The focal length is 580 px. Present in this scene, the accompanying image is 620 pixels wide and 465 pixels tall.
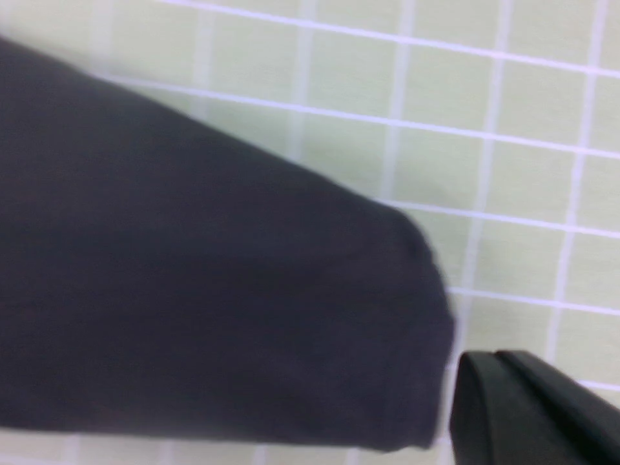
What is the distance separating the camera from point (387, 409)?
28.3 centimetres

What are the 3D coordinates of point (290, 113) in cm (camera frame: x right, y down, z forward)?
(-0.9, -5.5, 27.1)

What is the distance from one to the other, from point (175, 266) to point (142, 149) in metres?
0.055

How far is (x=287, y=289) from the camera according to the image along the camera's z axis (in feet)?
0.901

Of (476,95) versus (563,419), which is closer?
(563,419)

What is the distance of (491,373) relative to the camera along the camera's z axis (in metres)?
0.101

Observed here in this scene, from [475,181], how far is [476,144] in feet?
0.058

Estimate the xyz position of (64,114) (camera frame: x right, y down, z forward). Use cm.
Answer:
(-11.1, -5.3, 26.2)

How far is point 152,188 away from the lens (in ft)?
0.870

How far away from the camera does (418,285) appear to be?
10.97 inches

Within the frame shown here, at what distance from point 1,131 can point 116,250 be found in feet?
0.240

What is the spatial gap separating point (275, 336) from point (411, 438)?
0.083 m

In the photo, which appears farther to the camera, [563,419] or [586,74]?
[586,74]

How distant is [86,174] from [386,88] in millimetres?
144

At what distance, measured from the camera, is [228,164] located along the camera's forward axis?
268mm

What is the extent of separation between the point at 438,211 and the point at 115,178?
152 millimetres

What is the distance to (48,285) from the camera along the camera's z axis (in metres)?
0.266

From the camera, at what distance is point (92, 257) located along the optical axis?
10.45 inches

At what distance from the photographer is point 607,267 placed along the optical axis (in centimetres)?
29.8

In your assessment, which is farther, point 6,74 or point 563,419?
point 6,74

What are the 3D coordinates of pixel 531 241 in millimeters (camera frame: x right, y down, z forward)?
(109, 5, 294)
